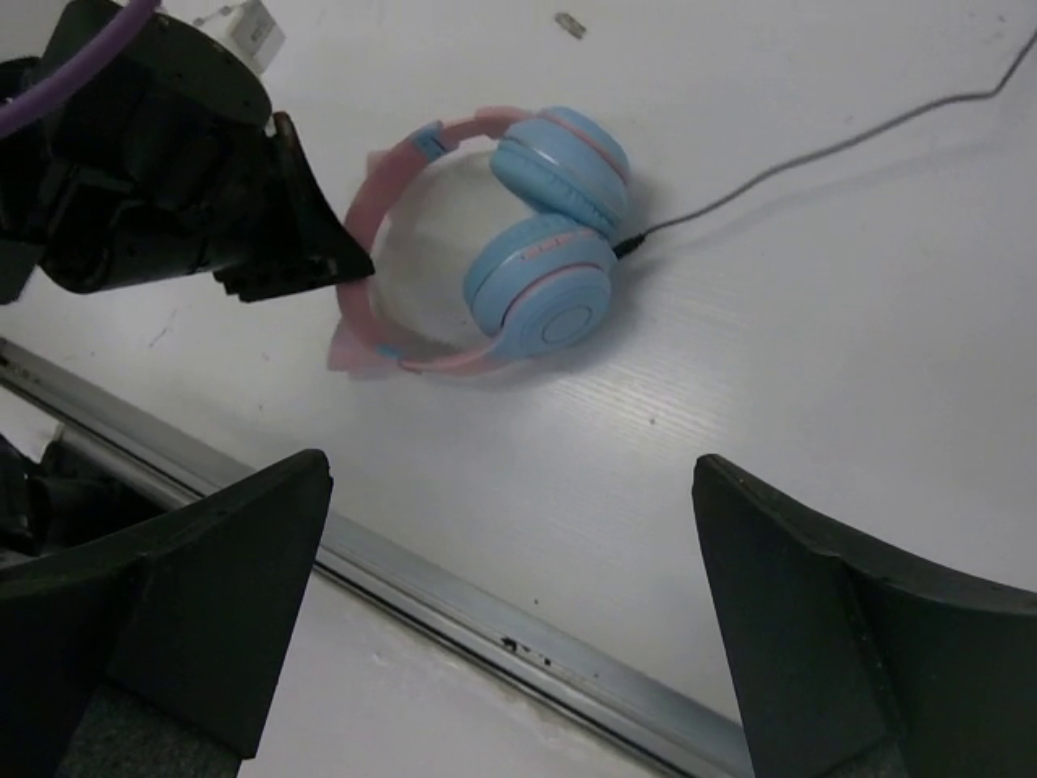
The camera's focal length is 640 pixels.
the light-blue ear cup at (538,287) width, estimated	8cm.
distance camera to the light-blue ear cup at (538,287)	34cm.
